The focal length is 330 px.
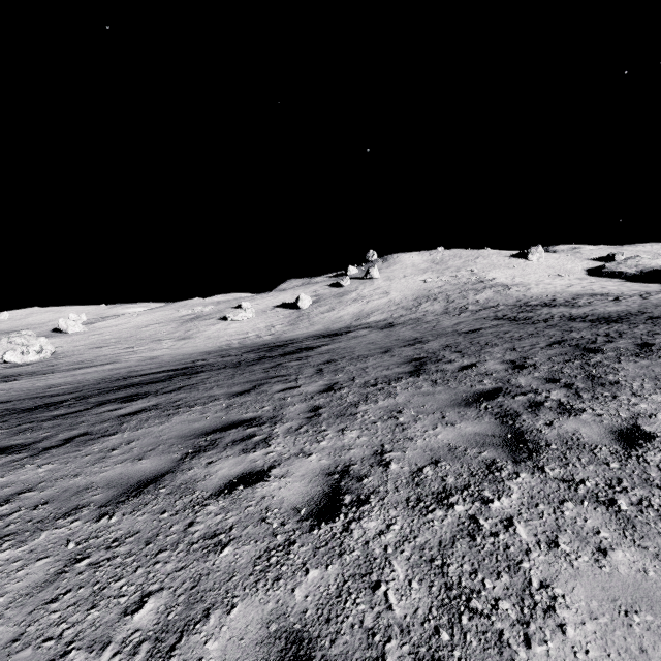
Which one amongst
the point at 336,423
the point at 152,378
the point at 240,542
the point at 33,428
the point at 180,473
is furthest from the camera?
the point at 152,378

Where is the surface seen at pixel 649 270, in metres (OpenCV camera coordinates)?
(47.96, -9.09, 49.75)

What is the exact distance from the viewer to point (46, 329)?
51.0m

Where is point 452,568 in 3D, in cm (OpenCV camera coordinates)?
(79, 153, 212)

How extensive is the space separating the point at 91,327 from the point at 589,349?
56.9 m

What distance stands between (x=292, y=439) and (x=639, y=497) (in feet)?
11.3

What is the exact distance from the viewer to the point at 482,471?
3.18m

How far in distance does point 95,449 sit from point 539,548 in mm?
5580

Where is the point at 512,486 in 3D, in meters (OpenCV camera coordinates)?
(1.59, 1.37, 2.89)

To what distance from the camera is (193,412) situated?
6.42m

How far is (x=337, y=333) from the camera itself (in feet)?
90.0

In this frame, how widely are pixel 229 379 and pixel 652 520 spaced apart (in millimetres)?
9425

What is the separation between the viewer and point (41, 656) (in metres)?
1.82

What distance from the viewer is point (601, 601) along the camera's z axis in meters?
1.80

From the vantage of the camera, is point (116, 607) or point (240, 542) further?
point (240, 542)

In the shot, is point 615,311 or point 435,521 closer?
point 435,521

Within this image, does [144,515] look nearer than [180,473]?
Yes

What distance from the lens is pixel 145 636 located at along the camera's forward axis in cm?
187

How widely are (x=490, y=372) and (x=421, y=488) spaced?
15.0ft

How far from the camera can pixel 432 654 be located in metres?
1.64

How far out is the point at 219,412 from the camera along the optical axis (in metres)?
6.20

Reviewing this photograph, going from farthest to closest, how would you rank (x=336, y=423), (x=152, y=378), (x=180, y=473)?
1. (x=152, y=378)
2. (x=336, y=423)
3. (x=180, y=473)

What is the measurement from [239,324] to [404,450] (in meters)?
41.1
